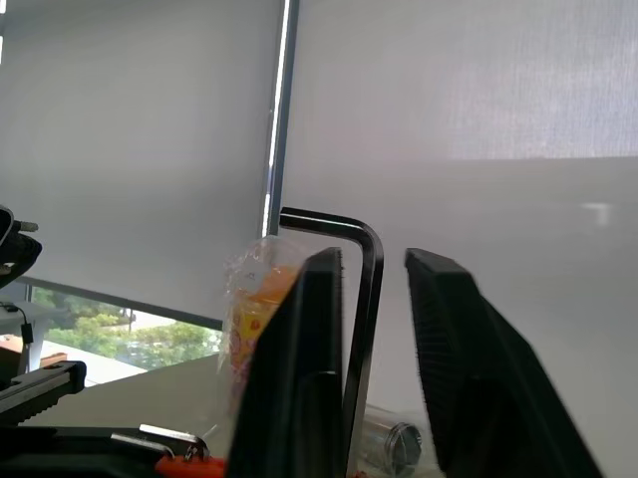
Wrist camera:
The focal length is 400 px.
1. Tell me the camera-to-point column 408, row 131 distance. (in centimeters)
Estimated at 63.6 centimeters.
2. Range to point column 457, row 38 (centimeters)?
60.0 centimeters.
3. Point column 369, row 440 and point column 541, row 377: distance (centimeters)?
Around 44.9 centimeters.
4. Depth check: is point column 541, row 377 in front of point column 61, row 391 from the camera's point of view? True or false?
true
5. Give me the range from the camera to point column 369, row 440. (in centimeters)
Point column 369, row 440 sits about 45.8 centimeters away.
